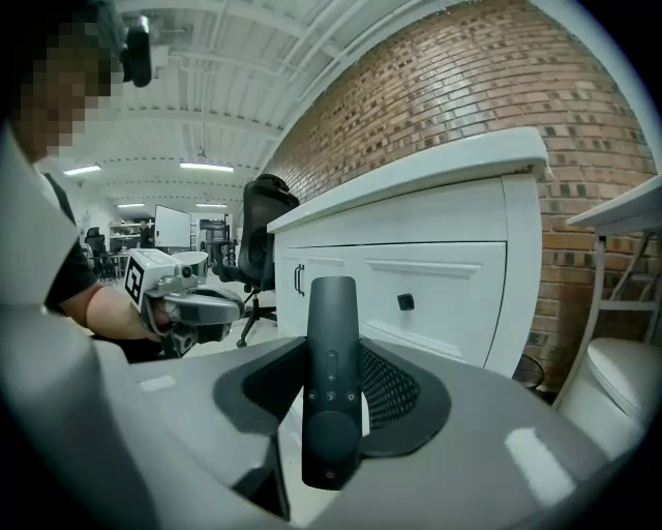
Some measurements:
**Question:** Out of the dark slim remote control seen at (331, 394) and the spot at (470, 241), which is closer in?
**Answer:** It's the dark slim remote control seen at (331, 394).

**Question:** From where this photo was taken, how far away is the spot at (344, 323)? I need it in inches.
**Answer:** It's about 4.1 inches away.

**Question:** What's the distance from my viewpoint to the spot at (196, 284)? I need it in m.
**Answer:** Depth: 0.204 metres.

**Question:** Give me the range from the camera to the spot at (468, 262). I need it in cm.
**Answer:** Approximately 18.5 centimetres.

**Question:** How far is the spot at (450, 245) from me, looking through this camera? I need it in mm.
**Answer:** It's 205 millimetres away.

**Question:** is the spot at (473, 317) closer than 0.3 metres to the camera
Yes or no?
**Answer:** Yes.

